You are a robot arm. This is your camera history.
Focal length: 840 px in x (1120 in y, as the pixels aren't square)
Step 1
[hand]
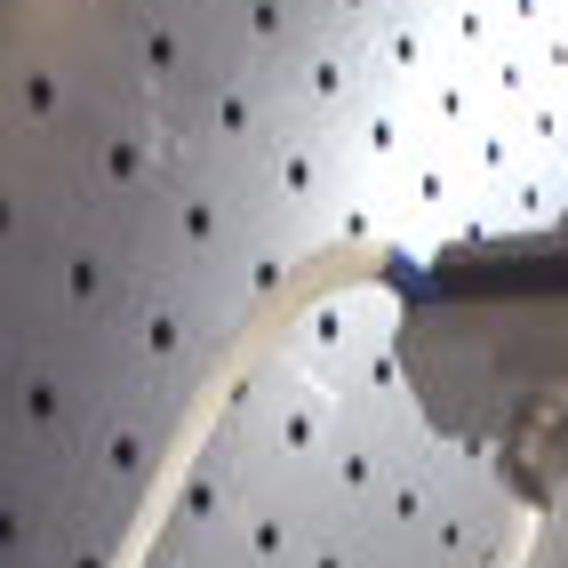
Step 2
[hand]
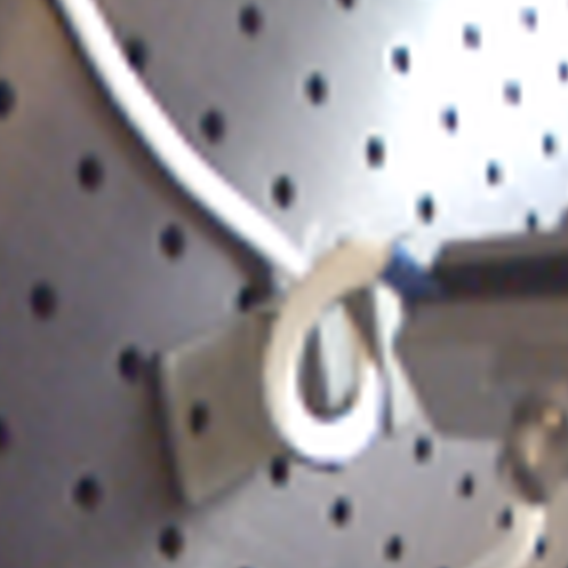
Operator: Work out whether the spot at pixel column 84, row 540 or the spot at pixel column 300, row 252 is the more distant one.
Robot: The spot at pixel column 300, row 252.
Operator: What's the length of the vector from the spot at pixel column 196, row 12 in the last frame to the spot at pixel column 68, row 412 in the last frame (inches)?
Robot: 3.1 inches.
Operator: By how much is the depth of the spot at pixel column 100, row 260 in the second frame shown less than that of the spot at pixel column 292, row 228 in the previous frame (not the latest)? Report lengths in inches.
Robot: 2.0 inches.
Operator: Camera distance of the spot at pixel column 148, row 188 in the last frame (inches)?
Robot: 7.7 inches.
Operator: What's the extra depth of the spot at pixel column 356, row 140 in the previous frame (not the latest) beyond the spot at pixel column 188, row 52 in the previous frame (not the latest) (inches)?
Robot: 1.4 inches.
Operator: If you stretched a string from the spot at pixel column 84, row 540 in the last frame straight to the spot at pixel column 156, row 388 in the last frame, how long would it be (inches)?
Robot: 1.3 inches.
